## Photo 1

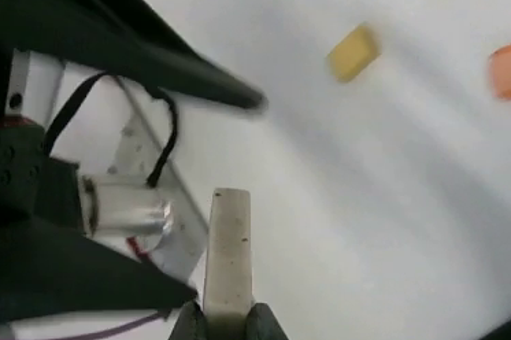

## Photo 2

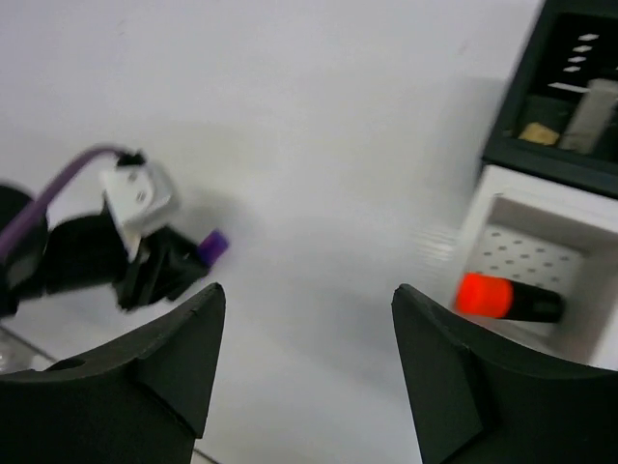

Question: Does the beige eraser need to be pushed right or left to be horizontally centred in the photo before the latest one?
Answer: Left.

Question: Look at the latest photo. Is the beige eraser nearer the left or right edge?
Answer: Right.

